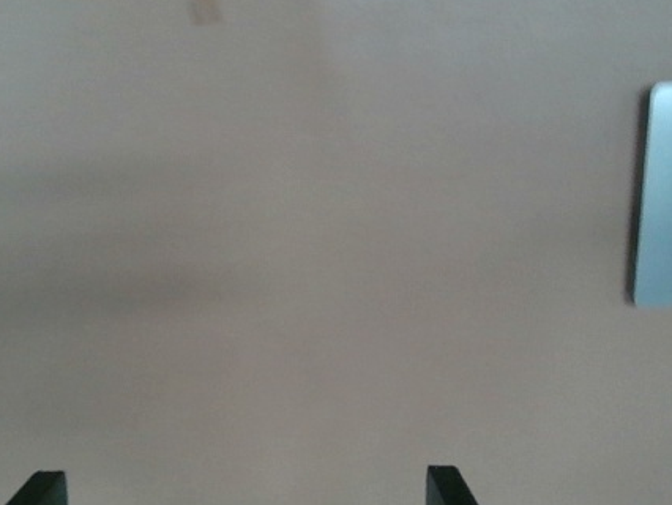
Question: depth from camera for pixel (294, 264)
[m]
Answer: The depth is 0.583 meters.

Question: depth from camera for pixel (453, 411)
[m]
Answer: The depth is 0.647 meters.

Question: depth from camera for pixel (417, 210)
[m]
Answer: The depth is 0.576 meters.

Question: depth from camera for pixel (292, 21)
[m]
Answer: The depth is 0.514 meters.

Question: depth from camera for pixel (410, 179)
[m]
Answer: The depth is 0.566 meters.

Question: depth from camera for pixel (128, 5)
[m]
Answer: The depth is 0.499 meters.

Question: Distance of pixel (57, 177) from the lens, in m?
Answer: Maybe 0.538 meters.

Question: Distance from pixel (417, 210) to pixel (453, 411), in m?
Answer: About 0.221 meters, straight-line.

